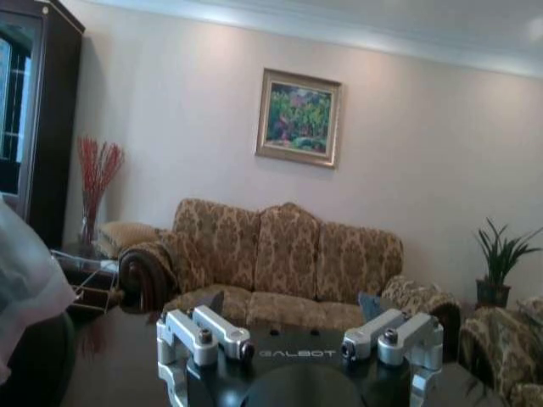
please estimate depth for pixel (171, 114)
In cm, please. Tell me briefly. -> 276 cm, roughly.
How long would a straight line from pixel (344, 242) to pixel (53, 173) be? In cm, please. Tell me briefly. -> That's roughly 269 cm.
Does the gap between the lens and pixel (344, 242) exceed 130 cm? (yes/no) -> Yes.
